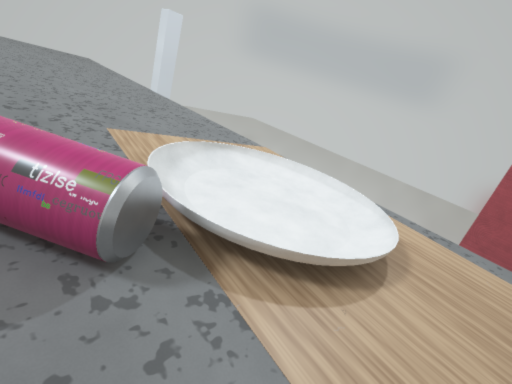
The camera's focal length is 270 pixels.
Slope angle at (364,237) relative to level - 20 degrees
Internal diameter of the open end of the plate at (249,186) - 23.6 centimetres
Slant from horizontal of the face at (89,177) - 37 degrees
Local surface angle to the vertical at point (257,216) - 90 degrees
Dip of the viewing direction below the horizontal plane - 21 degrees
